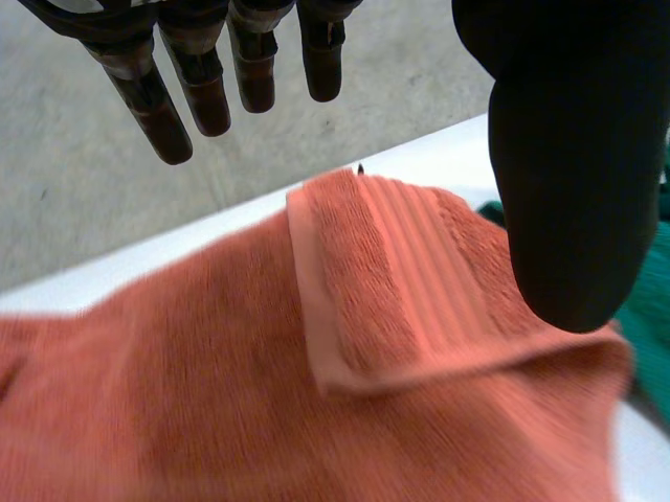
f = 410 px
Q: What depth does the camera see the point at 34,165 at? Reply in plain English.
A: Maybe 49.8 cm.
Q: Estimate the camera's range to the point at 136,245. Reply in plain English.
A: Looks like 57.0 cm.
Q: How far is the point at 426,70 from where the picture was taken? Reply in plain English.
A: Maybe 77.8 cm.
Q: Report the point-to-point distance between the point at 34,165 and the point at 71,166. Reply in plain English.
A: ~3.9 cm
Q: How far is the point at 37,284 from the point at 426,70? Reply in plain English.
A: Straight line: 72.3 cm.
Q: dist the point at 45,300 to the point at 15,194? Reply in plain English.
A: It comes to 14.1 cm.
